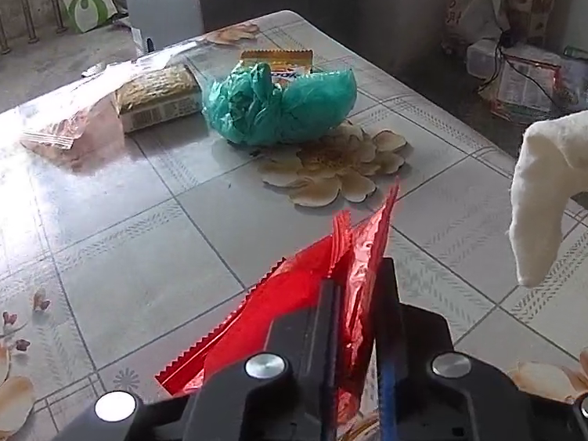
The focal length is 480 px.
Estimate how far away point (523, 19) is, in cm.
158.6
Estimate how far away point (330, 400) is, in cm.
7.6
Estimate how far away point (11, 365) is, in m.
0.20
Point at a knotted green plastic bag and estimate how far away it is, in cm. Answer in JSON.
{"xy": [279, 106], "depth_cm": 34.4}
